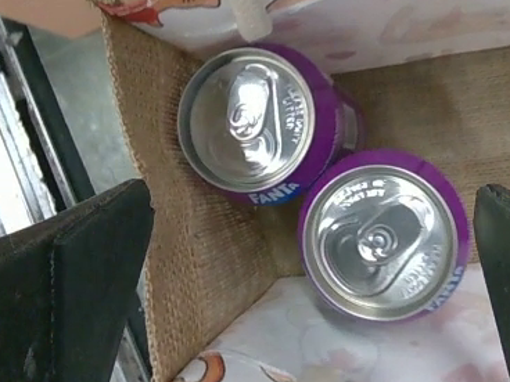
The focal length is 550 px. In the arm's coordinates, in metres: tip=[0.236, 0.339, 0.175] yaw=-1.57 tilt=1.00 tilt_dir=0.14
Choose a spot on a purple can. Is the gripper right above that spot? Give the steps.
Purple can: at (383, 222)
Spot straight below the gripper: (351, 185)
Gap right in the image ≈ 0.011 m
Gap up in the image ≈ -0.012 m
Image right, in the arm's axes = (cos(yaw), sin(yaw)) = (cos(-1.57), sin(-1.57)) = (0.001, -1.000)
Image up, in the arm's axes = (-sin(yaw), cos(yaw)) = (1.000, 0.001)
Move = gap right · image right + gap up · image up = 0.011 · (0.001, -1.000) + (-0.012) · (1.000, 0.001) = (-0.012, -0.011) m
New position = tip + move = (0.236, 0.339) + (-0.012, -0.011) = (0.224, 0.328) m
Distance to move = √((-0.012)² + (-0.011)²) = 0.016 m
Lined up (within 0.02 m)? 0.016 < 0.02, so yes
